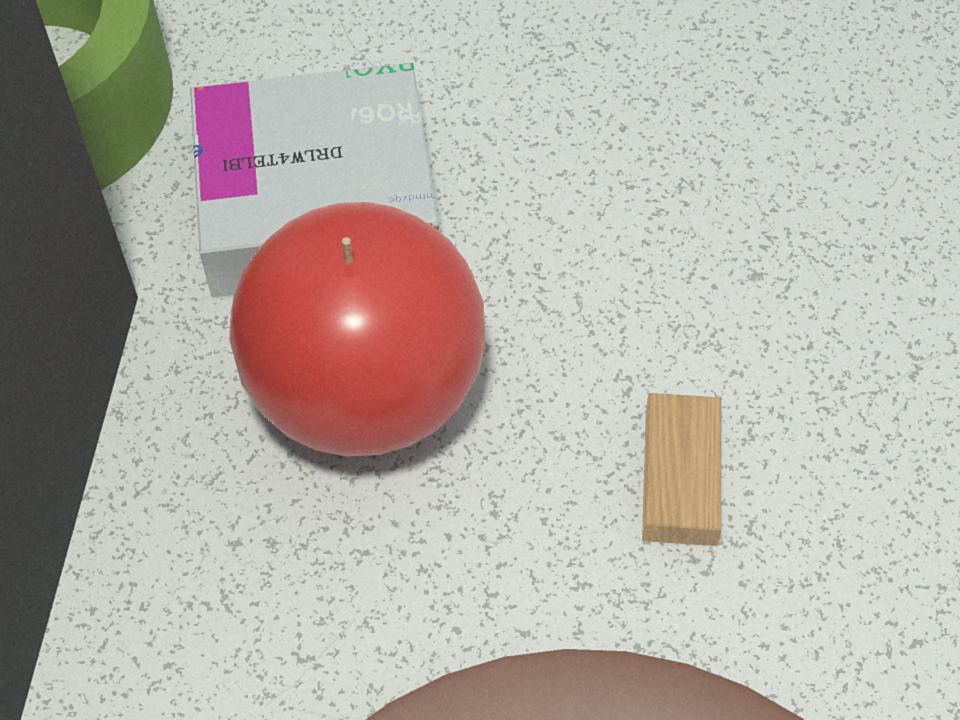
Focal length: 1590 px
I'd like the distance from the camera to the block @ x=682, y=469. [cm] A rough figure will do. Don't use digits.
fifty centimetres

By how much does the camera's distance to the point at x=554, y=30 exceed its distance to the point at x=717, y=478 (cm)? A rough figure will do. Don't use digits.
twelve centimetres

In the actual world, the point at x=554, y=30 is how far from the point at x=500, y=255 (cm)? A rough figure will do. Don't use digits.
eleven centimetres

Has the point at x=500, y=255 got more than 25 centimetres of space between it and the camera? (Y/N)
Y

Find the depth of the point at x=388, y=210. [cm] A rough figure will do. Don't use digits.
forty-nine centimetres

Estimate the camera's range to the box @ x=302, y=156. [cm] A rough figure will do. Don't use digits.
fifty-five centimetres

